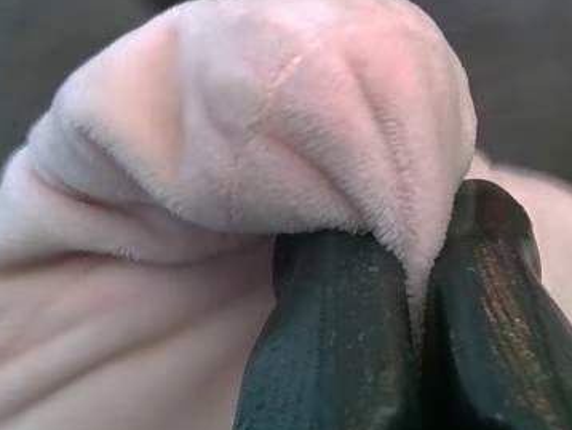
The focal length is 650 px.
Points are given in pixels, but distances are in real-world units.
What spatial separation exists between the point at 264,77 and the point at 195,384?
0.054 m

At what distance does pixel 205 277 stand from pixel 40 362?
29 millimetres

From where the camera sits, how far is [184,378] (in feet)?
0.349

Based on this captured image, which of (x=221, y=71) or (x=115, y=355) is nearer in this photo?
(x=221, y=71)

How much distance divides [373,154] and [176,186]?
0.026 meters

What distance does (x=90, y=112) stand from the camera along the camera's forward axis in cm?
9.0

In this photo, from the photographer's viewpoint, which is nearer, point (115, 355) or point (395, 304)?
point (395, 304)

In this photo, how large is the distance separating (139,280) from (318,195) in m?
0.044

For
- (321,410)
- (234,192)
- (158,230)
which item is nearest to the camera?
(321,410)

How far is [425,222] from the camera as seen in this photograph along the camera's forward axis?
72mm

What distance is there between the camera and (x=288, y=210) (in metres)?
0.077

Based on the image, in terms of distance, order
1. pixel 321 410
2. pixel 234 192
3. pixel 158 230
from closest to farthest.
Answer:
pixel 321 410
pixel 234 192
pixel 158 230

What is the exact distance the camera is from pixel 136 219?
0.102 metres

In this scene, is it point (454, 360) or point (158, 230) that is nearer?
point (454, 360)

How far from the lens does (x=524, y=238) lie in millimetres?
76

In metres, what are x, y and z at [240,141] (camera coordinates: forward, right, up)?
(0.077, -0.005, 0.009)

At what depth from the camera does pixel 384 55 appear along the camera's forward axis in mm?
76

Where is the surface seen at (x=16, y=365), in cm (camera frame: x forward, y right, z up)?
(10.6, -4.2, -2.3)

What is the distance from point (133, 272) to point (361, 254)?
1.96 inches

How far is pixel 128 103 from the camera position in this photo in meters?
0.088

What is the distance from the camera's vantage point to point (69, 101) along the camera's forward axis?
9.3cm

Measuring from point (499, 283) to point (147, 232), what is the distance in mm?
57

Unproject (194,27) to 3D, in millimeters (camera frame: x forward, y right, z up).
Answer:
(90, -13, 26)
